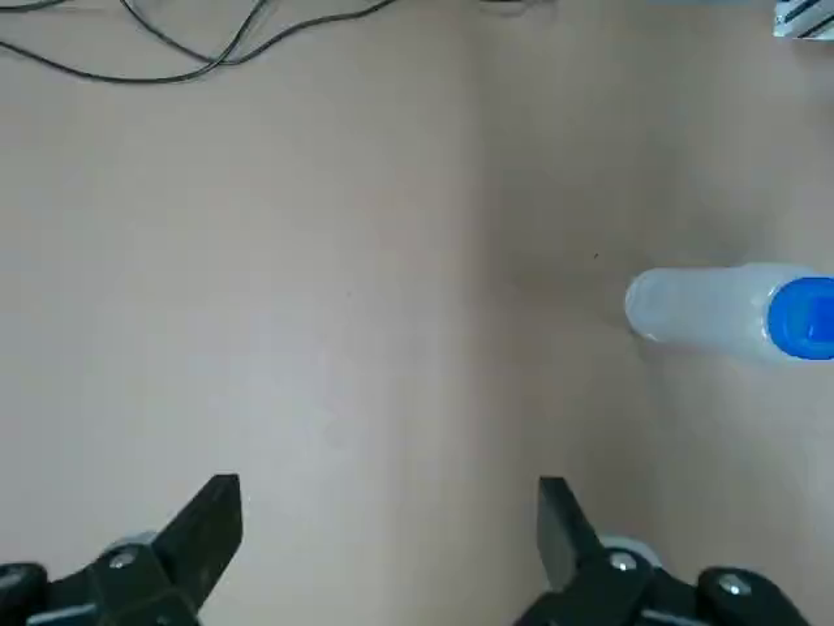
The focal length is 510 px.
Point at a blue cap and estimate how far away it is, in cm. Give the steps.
Location: (800, 316)
Edges: (800, 278), (800, 357)
Apparent span = 357 - 278 = 79 px
Actual span ~ 5.9 cm
Depth = focal length * actual span / apparent span = 510 * 5.9 / 79 = 38.1 cm
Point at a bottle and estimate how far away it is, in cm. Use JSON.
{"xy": [769, 312], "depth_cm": 37.7}
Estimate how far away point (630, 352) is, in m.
0.611
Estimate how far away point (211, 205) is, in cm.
58.9
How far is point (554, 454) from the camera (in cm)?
61.7
